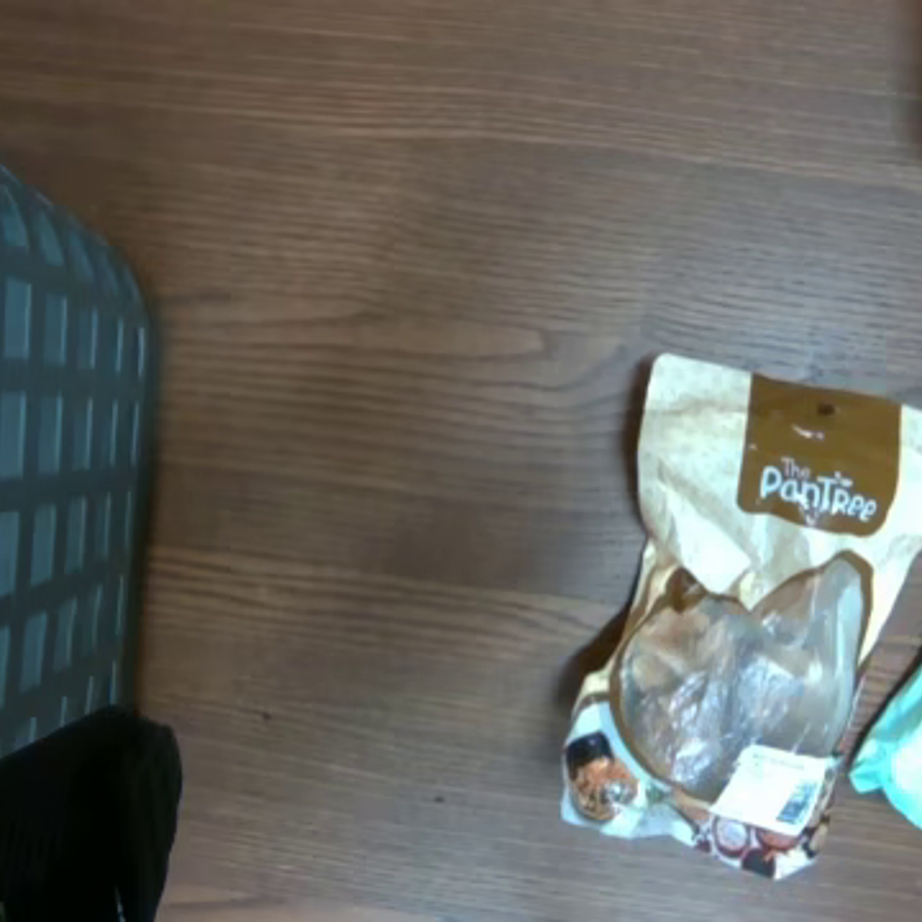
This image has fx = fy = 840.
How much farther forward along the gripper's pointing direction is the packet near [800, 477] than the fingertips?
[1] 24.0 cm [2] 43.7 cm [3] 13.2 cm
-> 1
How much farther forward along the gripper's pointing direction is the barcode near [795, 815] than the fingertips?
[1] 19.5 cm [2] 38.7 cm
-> 1
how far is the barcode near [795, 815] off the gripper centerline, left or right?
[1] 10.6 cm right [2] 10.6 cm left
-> 1
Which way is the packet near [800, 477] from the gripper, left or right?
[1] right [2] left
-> 1
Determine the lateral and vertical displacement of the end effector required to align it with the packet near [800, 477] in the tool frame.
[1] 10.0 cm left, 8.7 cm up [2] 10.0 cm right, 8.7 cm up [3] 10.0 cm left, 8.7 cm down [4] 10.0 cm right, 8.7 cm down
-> 4
